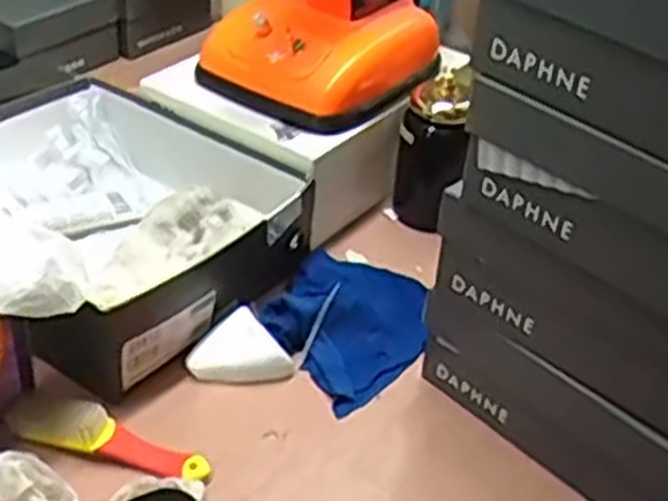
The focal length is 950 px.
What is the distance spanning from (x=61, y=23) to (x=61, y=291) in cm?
54.3

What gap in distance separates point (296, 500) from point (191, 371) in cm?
14.8

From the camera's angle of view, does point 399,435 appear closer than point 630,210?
No

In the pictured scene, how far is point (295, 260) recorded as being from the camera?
0.863 meters

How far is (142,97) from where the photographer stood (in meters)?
0.950

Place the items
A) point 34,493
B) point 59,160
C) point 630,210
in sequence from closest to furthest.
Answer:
1. point 630,210
2. point 34,493
3. point 59,160

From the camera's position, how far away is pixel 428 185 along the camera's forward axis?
93.3 centimetres

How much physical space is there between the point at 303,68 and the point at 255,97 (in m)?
0.063

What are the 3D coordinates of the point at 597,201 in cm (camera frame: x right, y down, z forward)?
(15.9, -3.0, 57.2)

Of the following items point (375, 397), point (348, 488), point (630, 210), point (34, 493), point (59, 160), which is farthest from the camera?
point (59, 160)

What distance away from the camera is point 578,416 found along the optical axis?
0.675m

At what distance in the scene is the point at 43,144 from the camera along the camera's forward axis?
0.913 metres

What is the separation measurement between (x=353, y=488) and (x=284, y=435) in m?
0.071

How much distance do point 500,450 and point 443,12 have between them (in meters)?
0.485

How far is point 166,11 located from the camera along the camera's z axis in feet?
4.190

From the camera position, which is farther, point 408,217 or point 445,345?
point 408,217

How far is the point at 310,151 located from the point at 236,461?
300mm

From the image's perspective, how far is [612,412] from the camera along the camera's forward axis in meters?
0.652

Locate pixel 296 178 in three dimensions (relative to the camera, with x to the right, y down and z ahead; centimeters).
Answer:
(-3.4, -6.5, 85.8)

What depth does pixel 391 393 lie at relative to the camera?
2.555 feet

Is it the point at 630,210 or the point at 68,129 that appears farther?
the point at 68,129

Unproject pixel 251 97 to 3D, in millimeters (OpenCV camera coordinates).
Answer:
(-79, -146, 904)

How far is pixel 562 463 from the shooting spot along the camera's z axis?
715 millimetres
